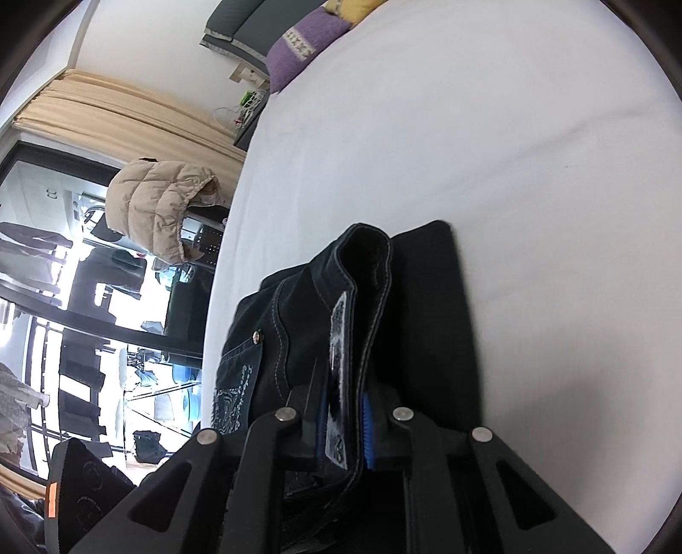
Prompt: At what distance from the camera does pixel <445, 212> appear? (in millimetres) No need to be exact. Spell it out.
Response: One hundred sixty-six millimetres.

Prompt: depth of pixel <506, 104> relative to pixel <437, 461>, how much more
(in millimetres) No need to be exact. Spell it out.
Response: Eighty-one millimetres.

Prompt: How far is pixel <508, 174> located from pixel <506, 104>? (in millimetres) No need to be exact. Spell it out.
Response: Seventy-nine millimetres.

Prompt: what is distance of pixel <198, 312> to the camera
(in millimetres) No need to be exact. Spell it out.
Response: One thousand five hundred forty-five millimetres.

